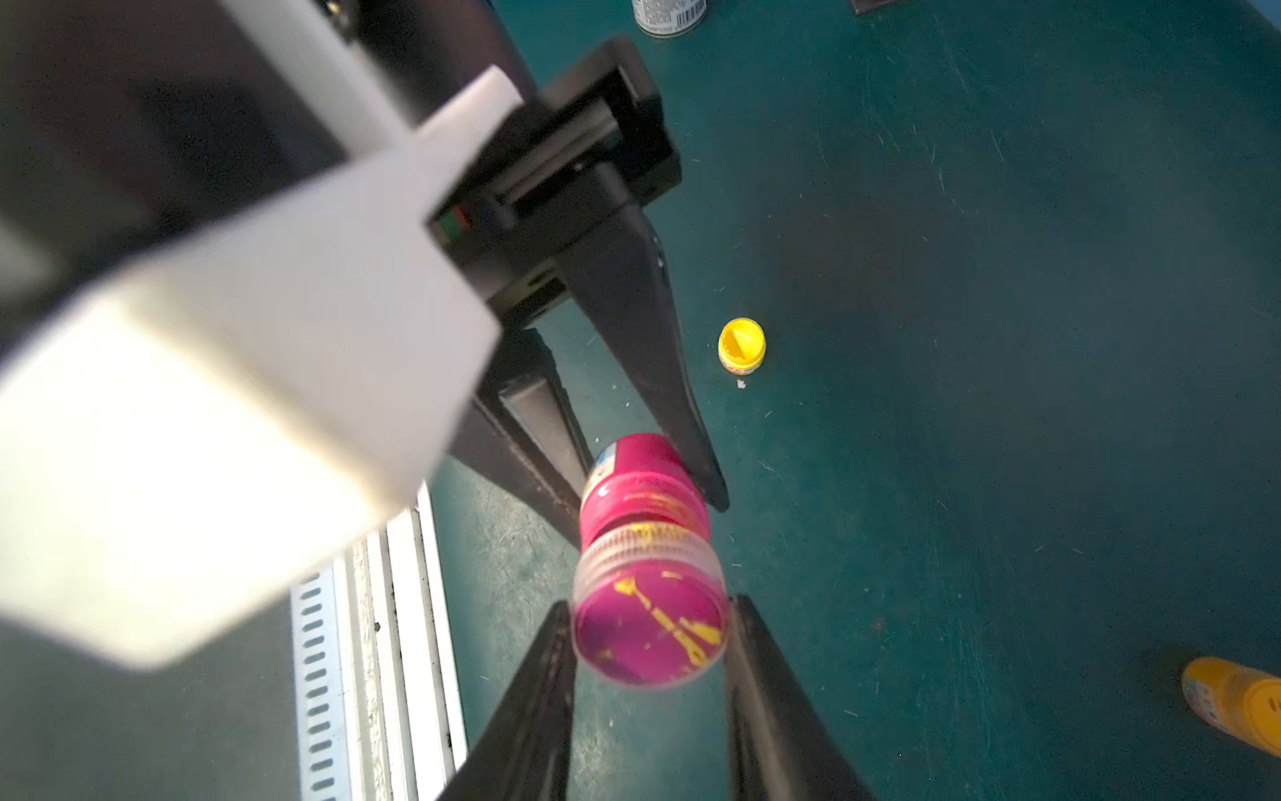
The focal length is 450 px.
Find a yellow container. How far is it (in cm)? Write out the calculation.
Location: (740, 348)
Endpoints: (741, 318), (741, 374)
Span in the image = 374 - 318 = 56 px
Actual span ≈ 3.8 cm
Distance = focal length · actual span / span in the image = 450 · 3.8 / 56 = 30.5 cm
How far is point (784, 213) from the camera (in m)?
0.372
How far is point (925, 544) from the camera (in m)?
0.294
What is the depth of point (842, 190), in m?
0.367
